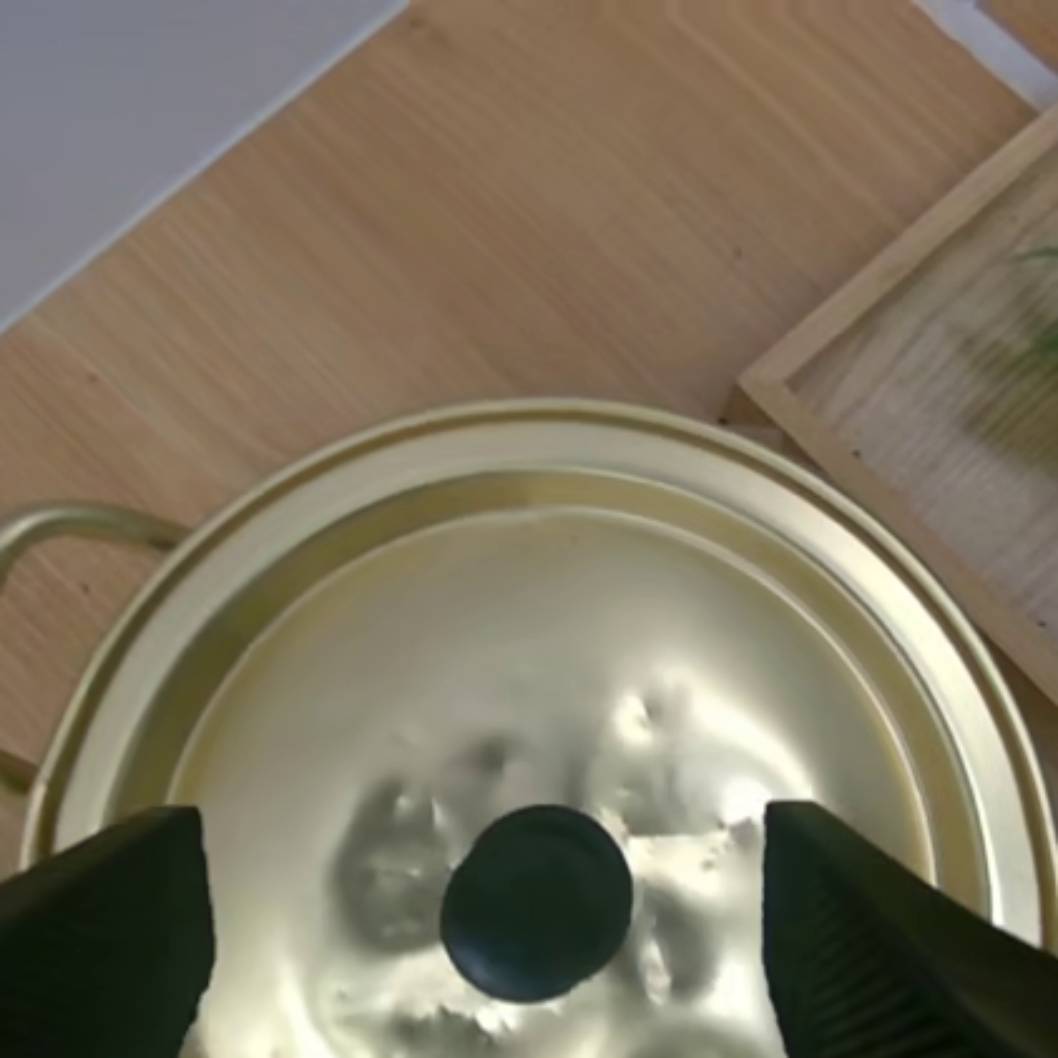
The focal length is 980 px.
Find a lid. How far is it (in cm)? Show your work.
Position in the image: (594, 629)
Edge pixels: (28, 802), (1046, 802)
Size in pixels = 1046 - 28 = 1018 px
True size ≈ 16.7 cm
Depth = focal length · true size / size in pixels = 980 · 16.7 / 1018 = 16.1 cm
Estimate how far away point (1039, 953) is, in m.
0.075
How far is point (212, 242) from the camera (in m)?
0.260
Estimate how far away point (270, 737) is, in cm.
16.9
